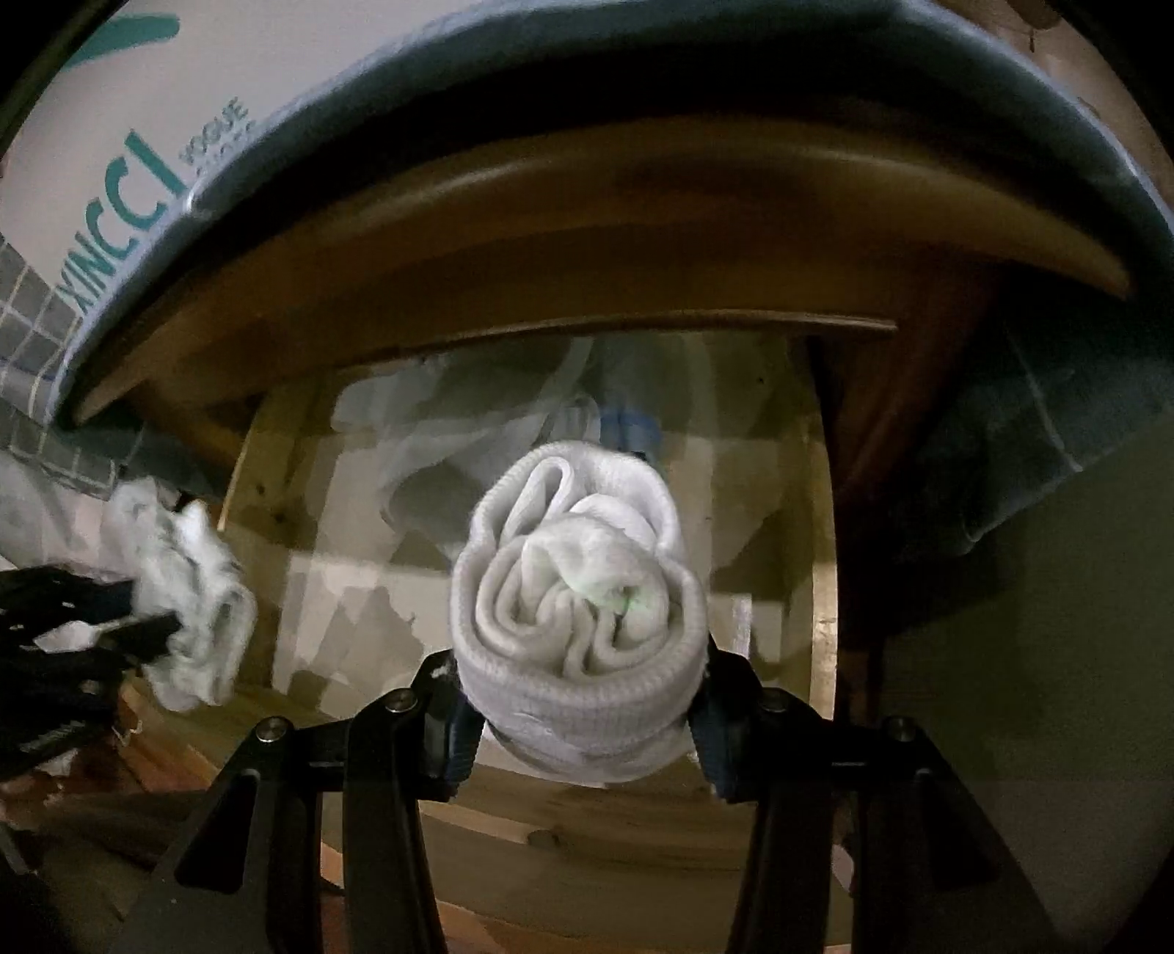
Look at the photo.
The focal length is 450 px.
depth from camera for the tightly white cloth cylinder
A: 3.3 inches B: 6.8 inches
A
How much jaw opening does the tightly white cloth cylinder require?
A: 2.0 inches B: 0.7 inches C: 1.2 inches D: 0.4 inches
A
